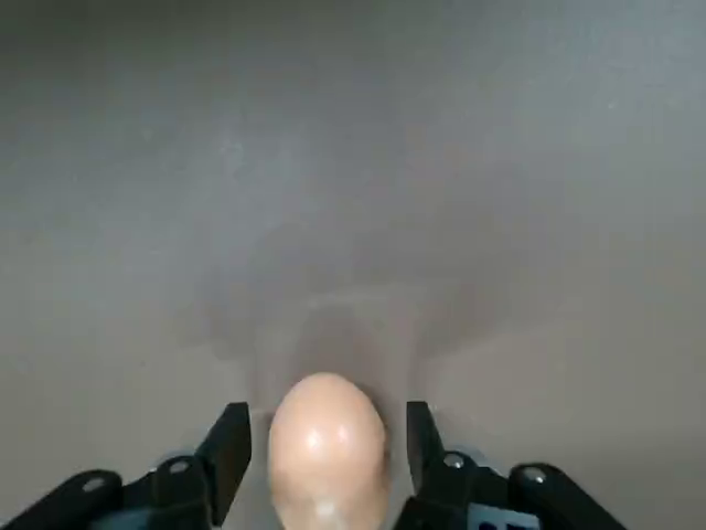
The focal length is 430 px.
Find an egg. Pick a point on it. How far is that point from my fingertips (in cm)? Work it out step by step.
Where the fingertips would meet: at (331, 416), depth ≈ 15.6 cm
Egg: at (327, 464), depth ≈ 12.9 cm
Forward = object depth - fingertip depth = 12.9 - 15.6 = -2.7 cm
Right of the fingertips ≈ 0.0 cm
Down from the fingertips ≈ 0.5 cm
Straight-line distance = √(forward² + right² + down²) = √((-2.7)² + 0.0² + 0.5²) = 2.7 cm
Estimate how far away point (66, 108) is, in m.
0.181
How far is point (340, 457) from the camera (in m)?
0.130
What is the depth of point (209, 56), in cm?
18.3
